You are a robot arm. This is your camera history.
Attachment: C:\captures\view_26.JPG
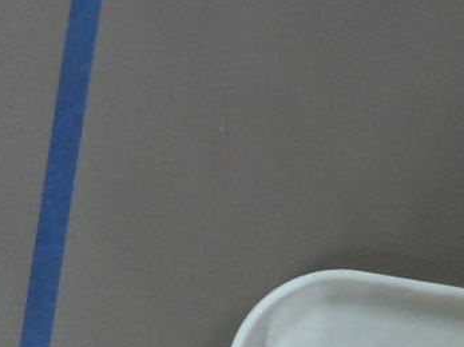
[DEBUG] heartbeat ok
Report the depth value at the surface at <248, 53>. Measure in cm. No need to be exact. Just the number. 20
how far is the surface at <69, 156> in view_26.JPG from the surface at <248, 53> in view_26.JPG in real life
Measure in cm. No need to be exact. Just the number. 7
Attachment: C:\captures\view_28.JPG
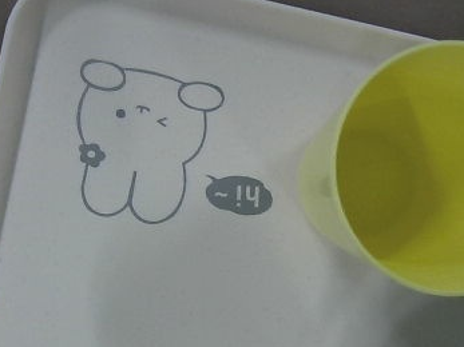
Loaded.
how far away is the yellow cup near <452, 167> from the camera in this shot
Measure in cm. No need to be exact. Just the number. 25
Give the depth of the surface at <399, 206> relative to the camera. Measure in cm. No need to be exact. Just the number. 27
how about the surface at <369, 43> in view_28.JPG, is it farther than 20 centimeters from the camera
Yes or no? yes
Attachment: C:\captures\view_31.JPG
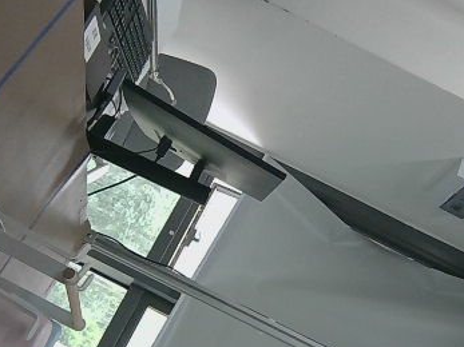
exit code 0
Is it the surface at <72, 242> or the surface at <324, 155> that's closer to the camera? surface at <72, 242>
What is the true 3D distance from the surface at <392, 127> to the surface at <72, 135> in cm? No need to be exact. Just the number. 185
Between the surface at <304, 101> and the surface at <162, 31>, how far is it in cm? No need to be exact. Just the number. 113
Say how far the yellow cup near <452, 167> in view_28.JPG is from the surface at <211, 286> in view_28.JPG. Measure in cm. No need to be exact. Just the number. 11
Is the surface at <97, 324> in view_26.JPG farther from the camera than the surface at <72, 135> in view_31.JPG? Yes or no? no
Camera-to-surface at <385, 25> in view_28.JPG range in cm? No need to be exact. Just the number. 28
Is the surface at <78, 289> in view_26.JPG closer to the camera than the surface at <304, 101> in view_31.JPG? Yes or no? yes
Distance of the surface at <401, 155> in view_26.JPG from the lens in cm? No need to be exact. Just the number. 20
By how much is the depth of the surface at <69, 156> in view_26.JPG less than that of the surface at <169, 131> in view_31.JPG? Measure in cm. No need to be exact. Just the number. 94
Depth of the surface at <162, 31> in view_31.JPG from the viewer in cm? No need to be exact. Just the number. 171
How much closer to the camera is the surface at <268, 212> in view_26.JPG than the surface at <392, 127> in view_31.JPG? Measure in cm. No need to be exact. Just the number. 242
